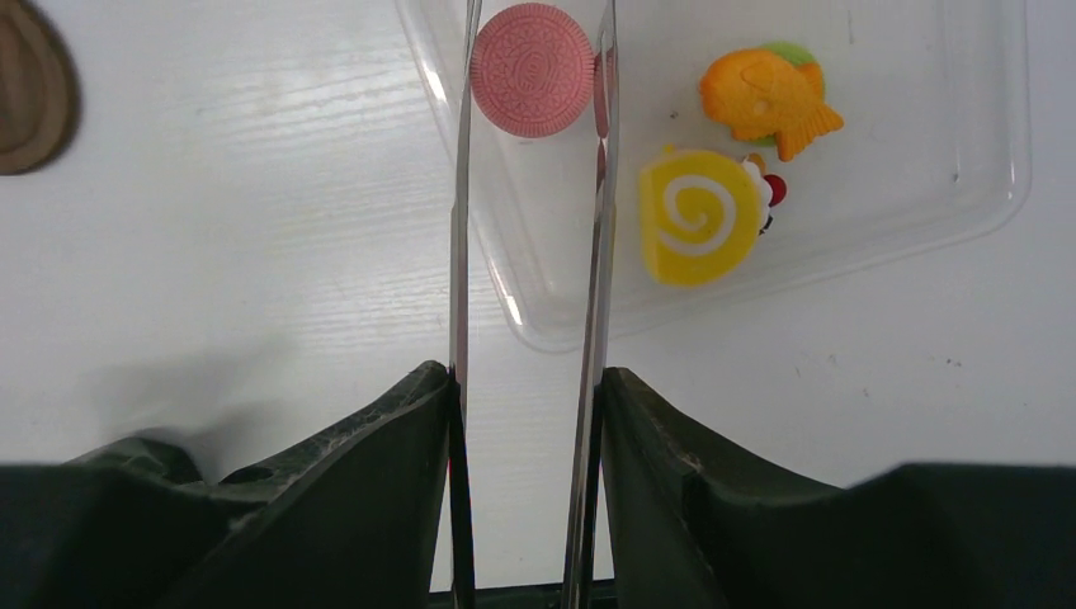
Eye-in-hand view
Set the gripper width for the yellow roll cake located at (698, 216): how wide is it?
5.3 cm
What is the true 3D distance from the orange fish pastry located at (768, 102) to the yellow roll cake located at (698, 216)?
5.5 cm
